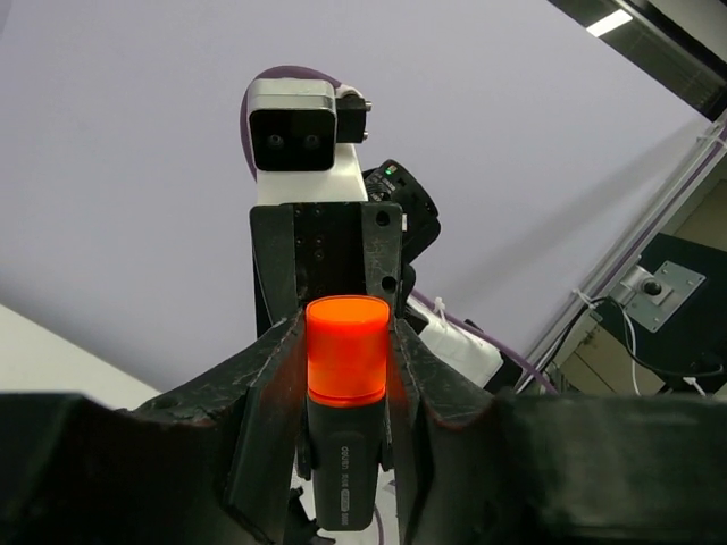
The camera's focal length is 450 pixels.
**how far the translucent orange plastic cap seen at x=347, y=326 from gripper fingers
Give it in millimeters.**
10 mm

